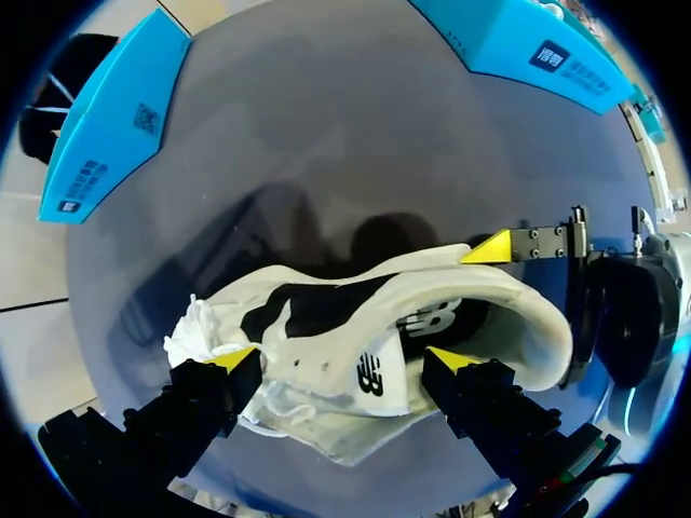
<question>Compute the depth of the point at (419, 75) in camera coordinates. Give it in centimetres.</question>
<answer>17.3 centimetres or so.</answer>
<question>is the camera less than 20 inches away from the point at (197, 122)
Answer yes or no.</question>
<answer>yes</answer>
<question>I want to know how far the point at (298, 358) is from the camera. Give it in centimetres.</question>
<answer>Around 9.4 centimetres.</answer>
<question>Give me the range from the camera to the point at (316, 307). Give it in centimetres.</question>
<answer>About 11.7 centimetres from the camera.</answer>
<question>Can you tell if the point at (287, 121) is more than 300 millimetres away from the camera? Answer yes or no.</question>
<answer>no</answer>
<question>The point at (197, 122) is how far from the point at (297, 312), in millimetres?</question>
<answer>The distance is about 267 millimetres.</answer>
